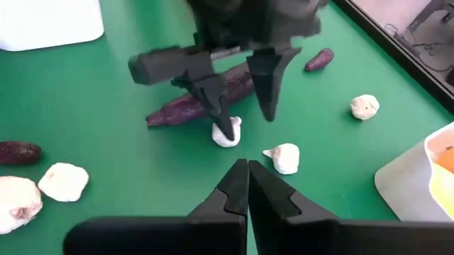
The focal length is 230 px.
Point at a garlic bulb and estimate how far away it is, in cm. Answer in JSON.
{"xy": [21, 204], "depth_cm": 18.1}
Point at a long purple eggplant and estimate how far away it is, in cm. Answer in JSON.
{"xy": [19, 152], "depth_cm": 20.7}
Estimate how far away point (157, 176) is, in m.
0.236
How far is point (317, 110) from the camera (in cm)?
32.2
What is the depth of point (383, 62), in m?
0.411
